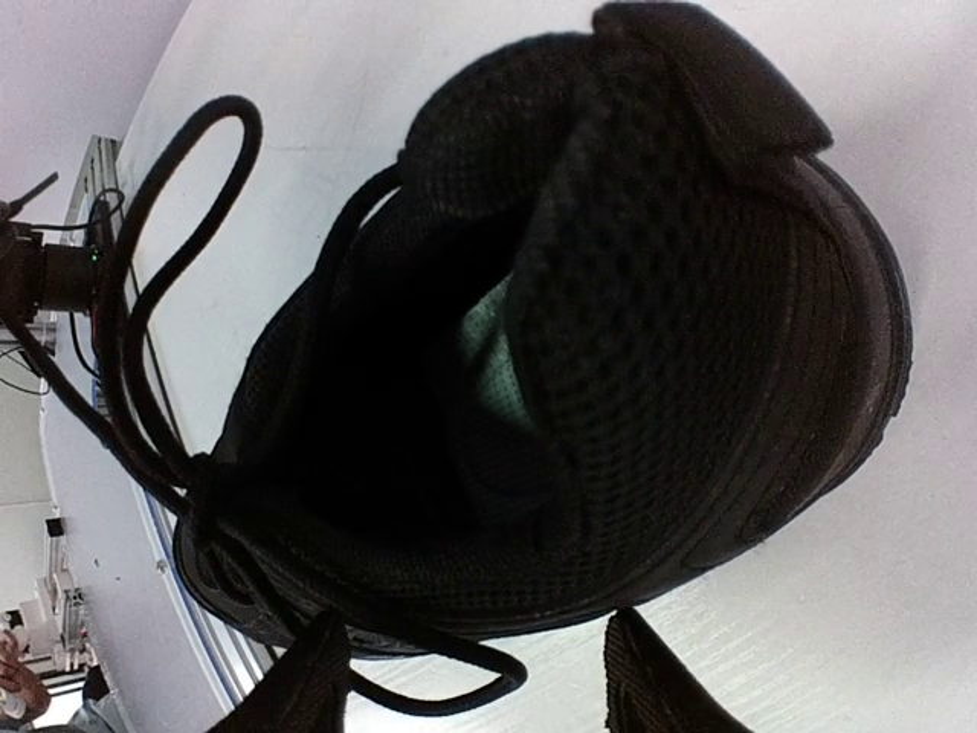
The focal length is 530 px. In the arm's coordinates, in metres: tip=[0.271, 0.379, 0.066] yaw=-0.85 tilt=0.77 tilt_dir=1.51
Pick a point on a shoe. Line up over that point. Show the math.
Shoe: pixel (596, 336)
Spot straight below the gripper: (488, 630)
Error right in the image ≈ 0.039 m
Error up in the image ≈ 0.050 m
Image right, in the arm's axes = (cos(yaw), sin(yaw)) = (cos(-0.85), sin(-0.85)) = (0.660, -0.751)
Image up, in the arm's axes = (-sin(yaw), cos(yaw)) = (0.751, 0.660)
Move = error right * image right + error up * image up = 0.039 * (0.660, -0.751) + 0.050 * (0.751, 0.660) = (0.063, 0.004) m
Target = tip + move = (0.271, 0.379) + (0.063, 0.004) = (0.334, 0.383) m
Length of the move = sqrt(0.063^2 + 0.004^2) = 0.063 m
Lined up to begin with (within 0.02 m)? 0.063 >= 0.02, so no
